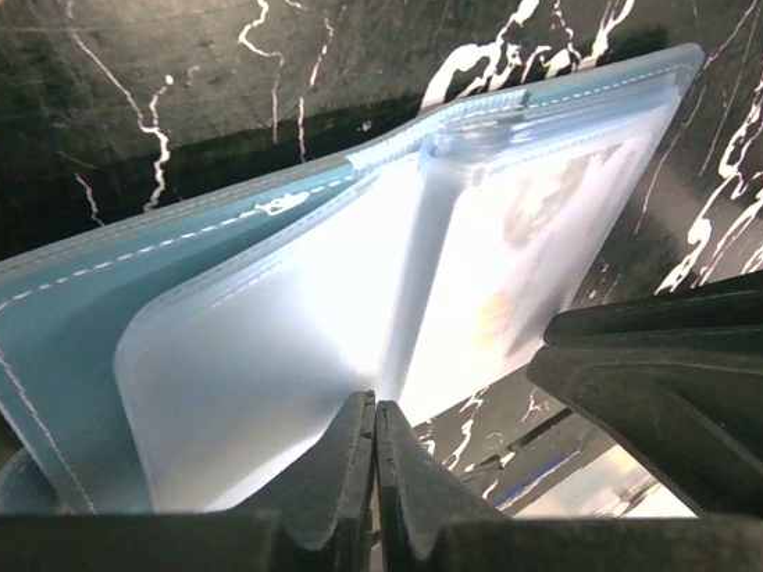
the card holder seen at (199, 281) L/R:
Left
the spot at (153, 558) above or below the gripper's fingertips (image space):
Below
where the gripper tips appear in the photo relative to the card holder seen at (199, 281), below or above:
Below
